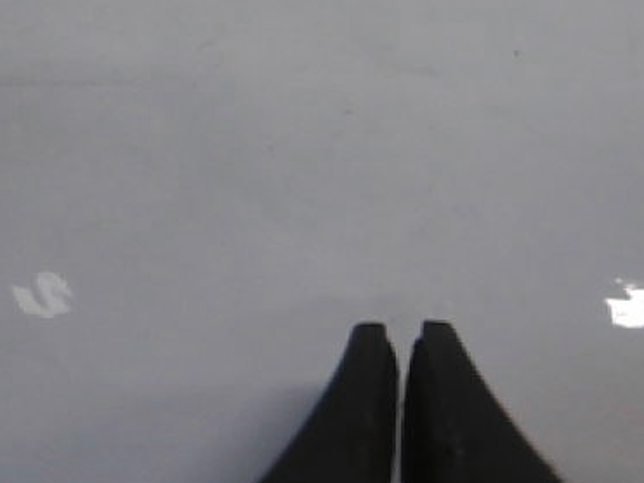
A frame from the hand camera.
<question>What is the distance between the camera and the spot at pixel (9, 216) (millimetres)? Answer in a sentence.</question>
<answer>I'd estimate 154 mm.</answer>
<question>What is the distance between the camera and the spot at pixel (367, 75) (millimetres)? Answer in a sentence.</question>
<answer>I'd estimate 146 mm.</answer>
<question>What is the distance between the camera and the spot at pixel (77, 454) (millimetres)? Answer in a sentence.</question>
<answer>I'd estimate 152 mm.</answer>
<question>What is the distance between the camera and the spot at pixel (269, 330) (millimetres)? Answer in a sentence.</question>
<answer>I'd estimate 149 mm.</answer>
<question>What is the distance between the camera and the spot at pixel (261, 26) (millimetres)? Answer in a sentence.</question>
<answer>I'd estimate 148 mm.</answer>
